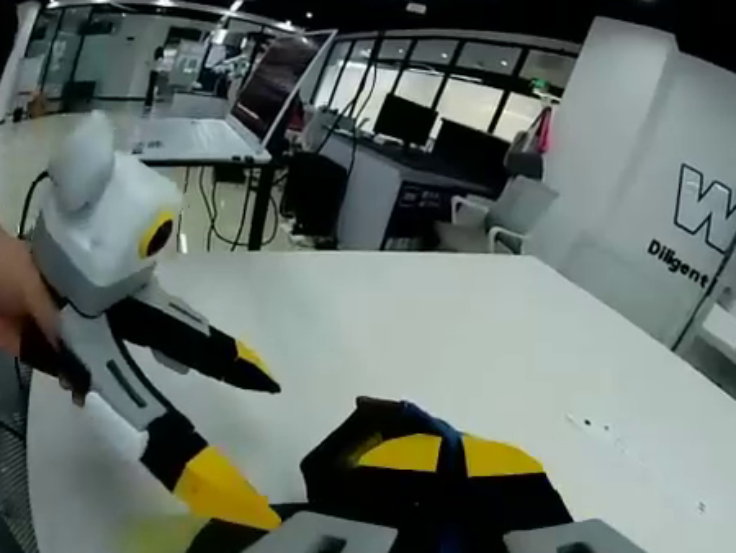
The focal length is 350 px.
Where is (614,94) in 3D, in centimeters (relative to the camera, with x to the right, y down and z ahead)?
(170.1, -136.7, 176.7)

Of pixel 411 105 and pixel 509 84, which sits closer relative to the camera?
pixel 411 105

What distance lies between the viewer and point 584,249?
937mm

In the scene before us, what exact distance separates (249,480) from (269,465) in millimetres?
22

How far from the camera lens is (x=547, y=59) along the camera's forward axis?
273.2 cm

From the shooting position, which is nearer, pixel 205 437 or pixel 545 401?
pixel 205 437

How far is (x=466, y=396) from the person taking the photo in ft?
1.198

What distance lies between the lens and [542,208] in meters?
1.931

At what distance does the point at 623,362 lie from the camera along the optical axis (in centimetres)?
52.4

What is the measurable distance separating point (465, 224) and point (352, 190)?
32.46 inches

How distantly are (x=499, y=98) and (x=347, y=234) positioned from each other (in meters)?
2.410

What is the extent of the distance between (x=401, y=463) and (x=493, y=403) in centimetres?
32.0

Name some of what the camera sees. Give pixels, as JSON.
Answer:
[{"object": "garment", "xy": [391, 522]}]

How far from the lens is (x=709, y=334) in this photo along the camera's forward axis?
1116 millimetres

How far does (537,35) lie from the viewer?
8.825ft

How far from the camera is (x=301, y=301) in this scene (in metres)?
0.449

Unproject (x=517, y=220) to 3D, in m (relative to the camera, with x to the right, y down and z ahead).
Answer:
(0.950, -0.368, 2.042)

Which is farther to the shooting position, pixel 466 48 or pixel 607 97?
pixel 466 48
